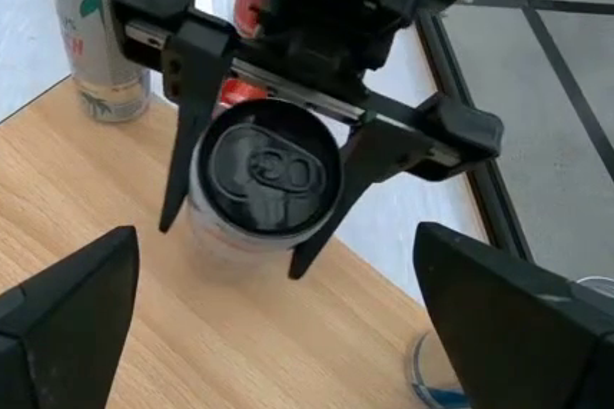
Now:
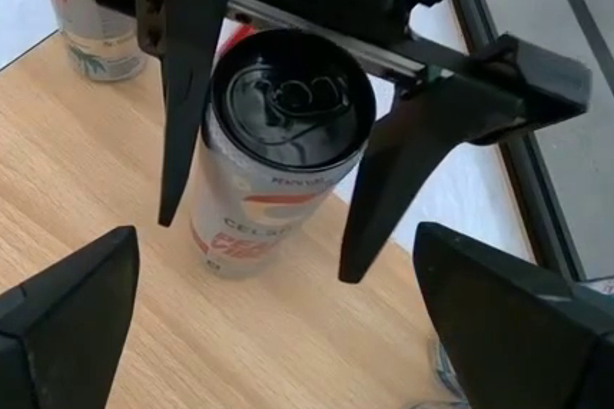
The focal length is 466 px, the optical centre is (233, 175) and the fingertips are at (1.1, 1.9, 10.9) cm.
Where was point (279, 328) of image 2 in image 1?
[269, 346]
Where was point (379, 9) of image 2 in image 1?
[330, 73]
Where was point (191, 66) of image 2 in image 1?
[195, 113]
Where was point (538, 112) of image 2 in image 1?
[466, 153]
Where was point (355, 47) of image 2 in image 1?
[320, 100]
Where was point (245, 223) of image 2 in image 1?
[234, 248]
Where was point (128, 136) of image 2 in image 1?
[132, 172]
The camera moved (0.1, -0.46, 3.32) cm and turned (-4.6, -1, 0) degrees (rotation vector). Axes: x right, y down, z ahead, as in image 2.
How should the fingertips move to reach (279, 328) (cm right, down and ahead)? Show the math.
Same point in image 1: (269, 346)
Lens distortion: small
Without the rotation = (269, 346) rotated by (4.6, 1, 0) degrees = (276, 305)
Parallax in y = 305 - 328 = -23 px
Pixels from centre = 305 - 175 = 130 px
Depth = (focal length * move down - pixels from centre * move ahead) / parallax = (466 * (-0.46) - 130 * 3.32) / (-23) = (-214.36 - 431.6) / (-23) = -645.96 / (-23) = 28.1 cm
Right of the camera = (x - centre x) * depth / focal length = (279 - 233) * 28.1 / 466 = 2.8 cm
Down from the camera = (y - centre y) * depth / focal length = (328 - 175) * 28.1 / 466 = 9.2 cm
From the fingertips = (right, down, depth) - fingertips = (2.8, 9.2, 28.1) - (1.1, 1.9, 10.9) = (1.7, 7.3, 17.2) cm
Between the fingers? no
